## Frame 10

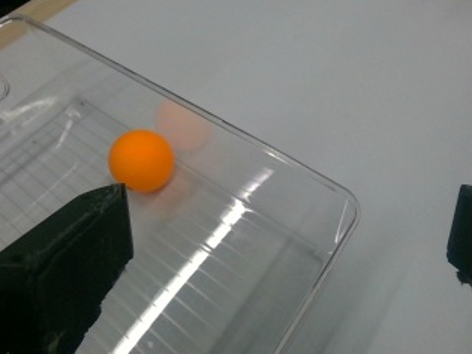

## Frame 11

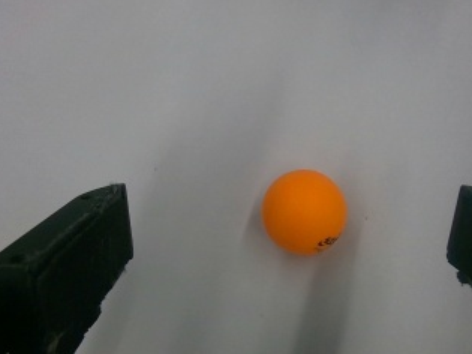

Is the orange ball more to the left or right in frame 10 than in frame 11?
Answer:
Left.
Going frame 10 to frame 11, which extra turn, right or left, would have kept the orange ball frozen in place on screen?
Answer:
Right.
